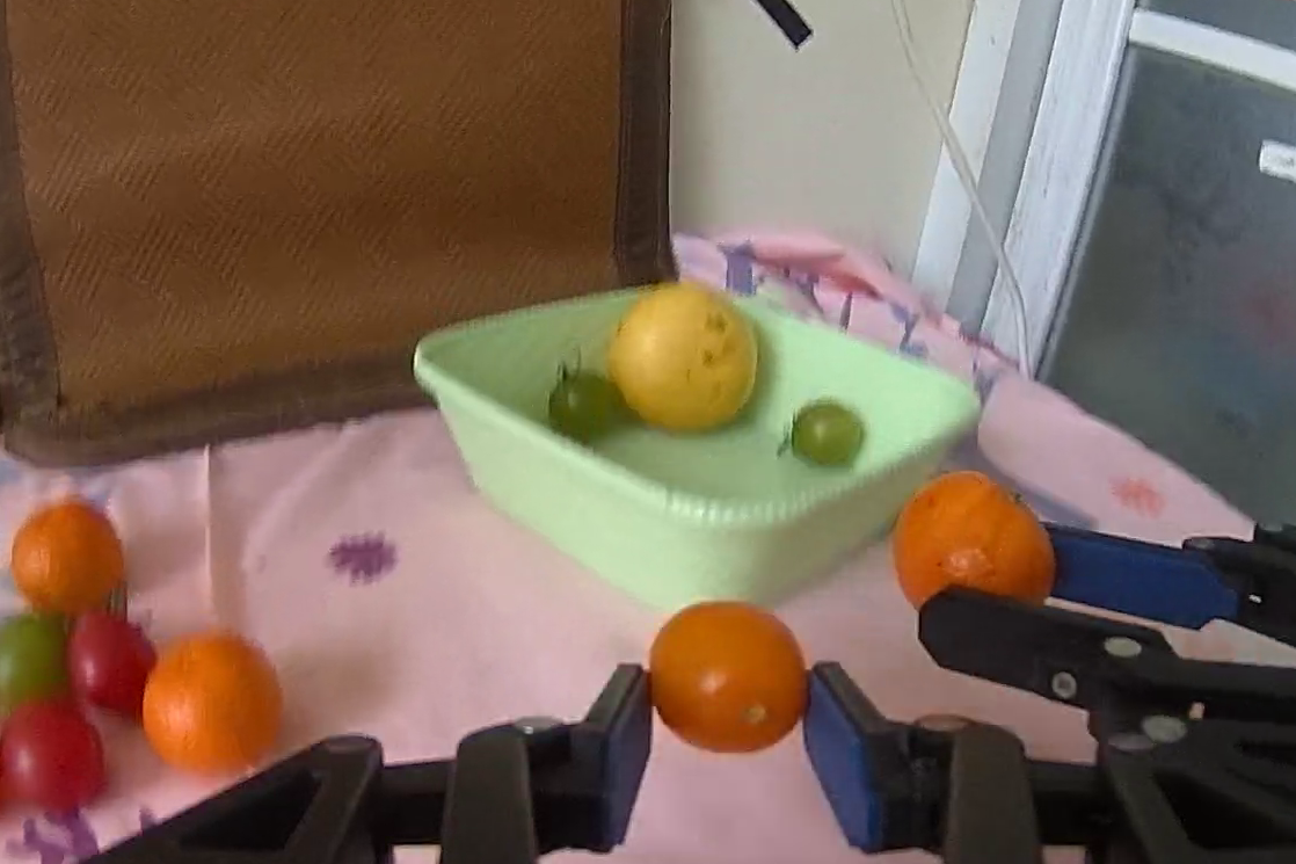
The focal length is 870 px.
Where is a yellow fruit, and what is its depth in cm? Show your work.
Position in the image: (683, 353)
Edges: (628, 312), (742, 407)
Size in the image = √((742 - 628)² + (407 - 312)²) = 148 px
True size ≈ 6.4 cm
Distance from the camera = focal length × true size / size in the image = 870 × 6.4 / 148 = 37.6 cm
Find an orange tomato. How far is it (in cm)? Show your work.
Position in the image: (728, 677)
Edges: (727, 602), (727, 752)
Size in the image = 752 - 602 = 150 px
True size ≈ 2.8 cm
Distance from the camera = focal length × true size / size in the image = 870 × 2.8 / 150 = 16.2 cm
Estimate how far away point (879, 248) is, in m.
0.655
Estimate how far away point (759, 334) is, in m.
0.407
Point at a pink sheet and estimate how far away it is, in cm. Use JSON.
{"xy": [342, 546], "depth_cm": 27.9}
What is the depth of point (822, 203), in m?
0.601
